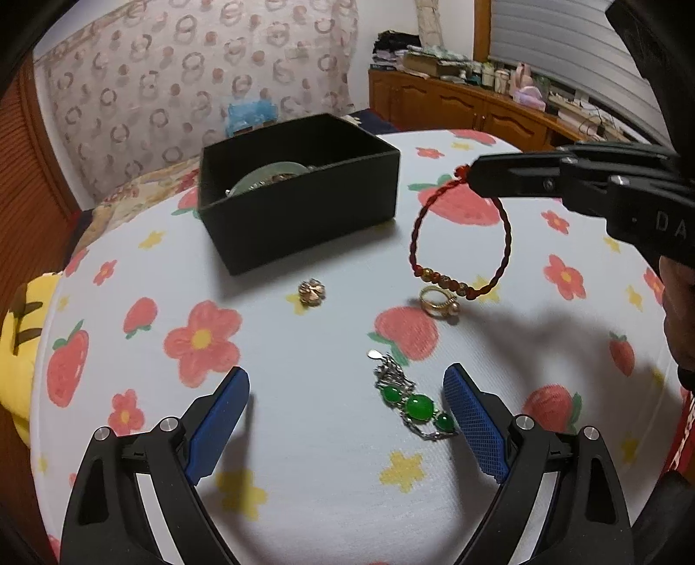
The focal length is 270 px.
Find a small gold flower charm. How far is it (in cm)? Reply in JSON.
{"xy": [312, 292], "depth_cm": 15.4}
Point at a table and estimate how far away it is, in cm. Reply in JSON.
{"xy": [304, 478], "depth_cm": 9.8}
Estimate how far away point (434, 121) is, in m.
1.36
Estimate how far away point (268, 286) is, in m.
0.16
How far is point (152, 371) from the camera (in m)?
0.13
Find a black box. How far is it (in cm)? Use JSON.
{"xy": [300, 191], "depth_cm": 14.4}
